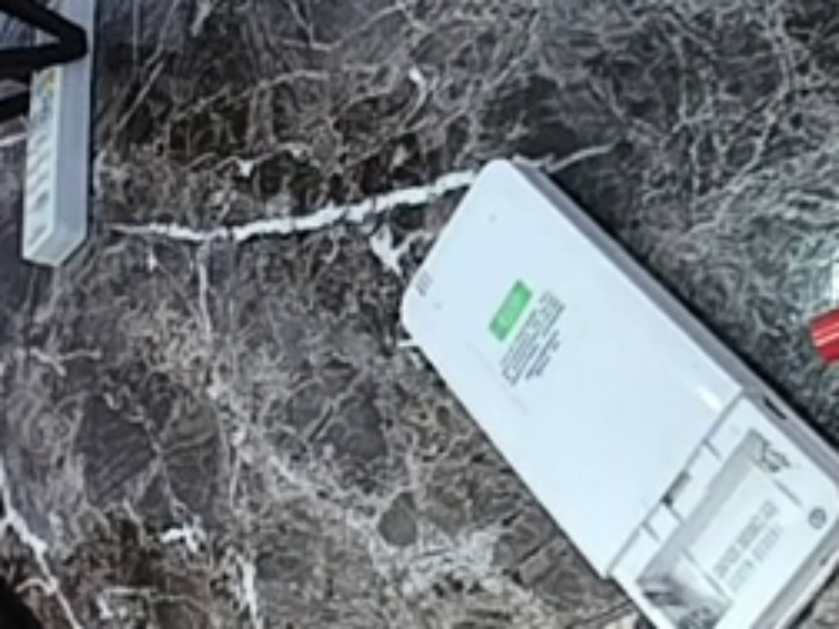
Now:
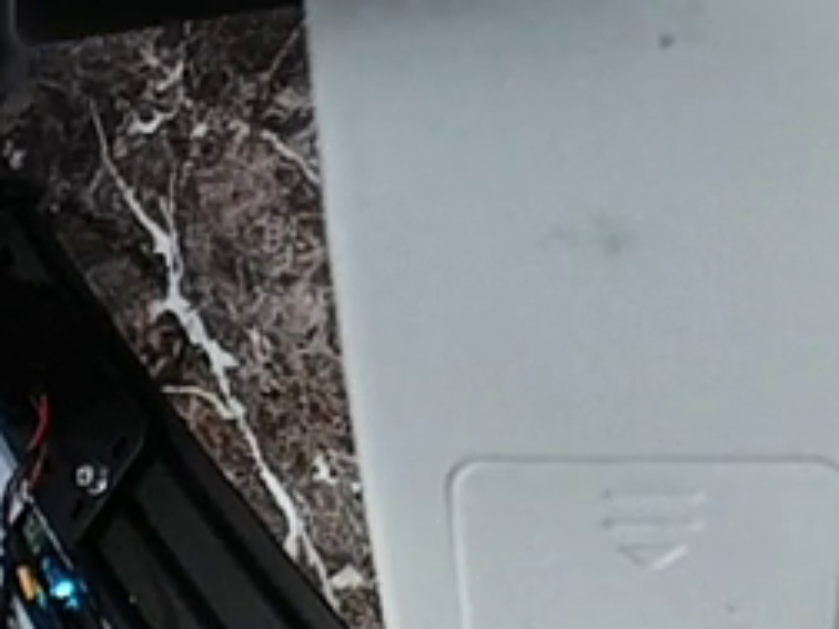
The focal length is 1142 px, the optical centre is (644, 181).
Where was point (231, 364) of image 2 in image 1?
[45, 548]
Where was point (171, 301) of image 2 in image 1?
[8, 515]
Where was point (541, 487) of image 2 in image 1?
out of view
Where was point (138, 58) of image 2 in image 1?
out of view
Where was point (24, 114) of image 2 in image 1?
out of view
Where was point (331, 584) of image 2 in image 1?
out of view
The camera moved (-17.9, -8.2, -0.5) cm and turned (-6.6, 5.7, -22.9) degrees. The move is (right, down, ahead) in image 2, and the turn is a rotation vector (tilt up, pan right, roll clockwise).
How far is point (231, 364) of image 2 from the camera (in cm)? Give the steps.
In image 1: (45, 548)
Lens distortion: too large to triangulate
Estimated depth ≈ 42.4 cm
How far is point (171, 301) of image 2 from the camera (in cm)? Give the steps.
In image 1: (8, 515)
Lens distortion: too large to triangulate
Estimated depth ≈ 45.0 cm
